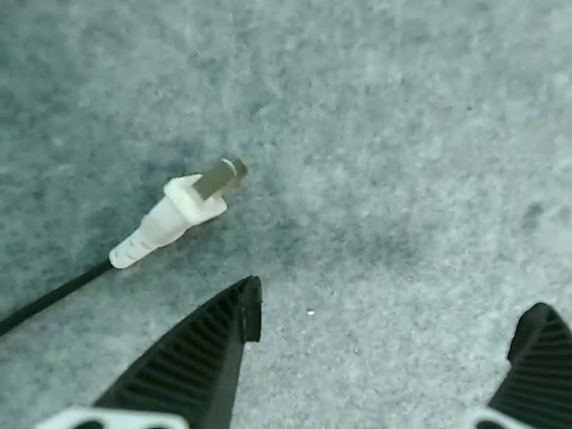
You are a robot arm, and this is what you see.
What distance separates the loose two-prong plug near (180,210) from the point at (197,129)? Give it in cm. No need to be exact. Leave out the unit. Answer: 3
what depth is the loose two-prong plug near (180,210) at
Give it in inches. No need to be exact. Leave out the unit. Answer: 4
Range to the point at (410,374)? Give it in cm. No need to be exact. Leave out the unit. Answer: 15
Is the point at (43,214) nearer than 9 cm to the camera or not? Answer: No.
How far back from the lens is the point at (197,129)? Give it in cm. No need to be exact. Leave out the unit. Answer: 13
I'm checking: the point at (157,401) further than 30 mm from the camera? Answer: Yes.
